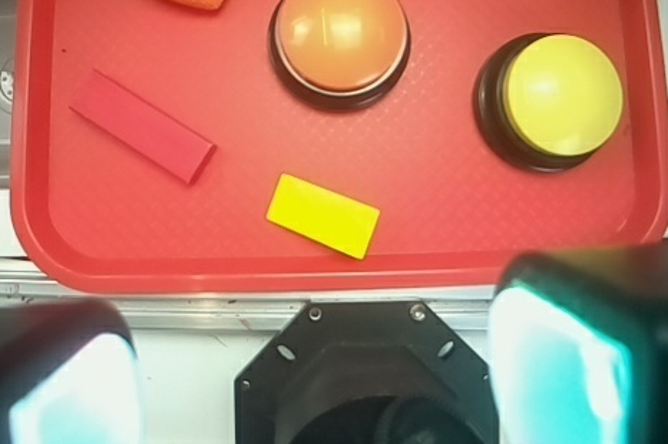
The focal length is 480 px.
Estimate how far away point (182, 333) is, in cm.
31.3
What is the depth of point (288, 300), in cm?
31.3
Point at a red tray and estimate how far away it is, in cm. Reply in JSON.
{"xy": [609, 216], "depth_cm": 32.2}
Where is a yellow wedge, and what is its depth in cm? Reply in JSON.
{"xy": [323, 214], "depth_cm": 31.1}
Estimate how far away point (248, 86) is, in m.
0.327
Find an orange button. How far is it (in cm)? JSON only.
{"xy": [340, 33], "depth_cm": 30.1}
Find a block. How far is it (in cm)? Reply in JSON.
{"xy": [142, 125], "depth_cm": 31.6}
